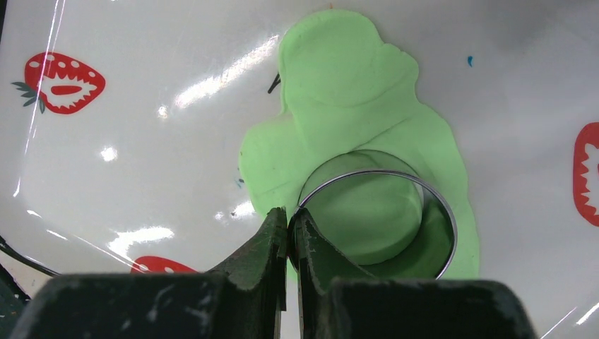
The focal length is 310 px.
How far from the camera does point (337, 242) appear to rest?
0.519 ft

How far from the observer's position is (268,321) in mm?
53

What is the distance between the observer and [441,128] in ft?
0.475

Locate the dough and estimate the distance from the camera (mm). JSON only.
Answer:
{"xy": [339, 78], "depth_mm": 142}

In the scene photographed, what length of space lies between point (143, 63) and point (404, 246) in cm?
15.9

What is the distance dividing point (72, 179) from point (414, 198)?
188 mm

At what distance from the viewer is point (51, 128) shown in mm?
163

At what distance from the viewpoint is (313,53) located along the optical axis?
139 mm

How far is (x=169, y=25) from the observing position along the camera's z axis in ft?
0.461

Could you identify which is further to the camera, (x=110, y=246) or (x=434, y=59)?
(x=110, y=246)

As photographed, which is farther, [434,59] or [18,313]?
[18,313]

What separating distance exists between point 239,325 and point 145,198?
154 mm

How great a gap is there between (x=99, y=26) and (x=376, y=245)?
0.172m

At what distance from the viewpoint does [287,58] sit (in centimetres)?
14.1

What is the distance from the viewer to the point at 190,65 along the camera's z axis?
0.146 meters

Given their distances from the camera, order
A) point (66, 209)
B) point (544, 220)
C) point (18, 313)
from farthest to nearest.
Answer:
1. point (18, 313)
2. point (66, 209)
3. point (544, 220)

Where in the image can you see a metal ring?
[374, 171]

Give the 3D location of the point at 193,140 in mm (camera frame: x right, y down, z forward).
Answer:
(-55, -16, 158)

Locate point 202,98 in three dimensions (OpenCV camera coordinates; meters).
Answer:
(-0.048, -0.036, 0.151)
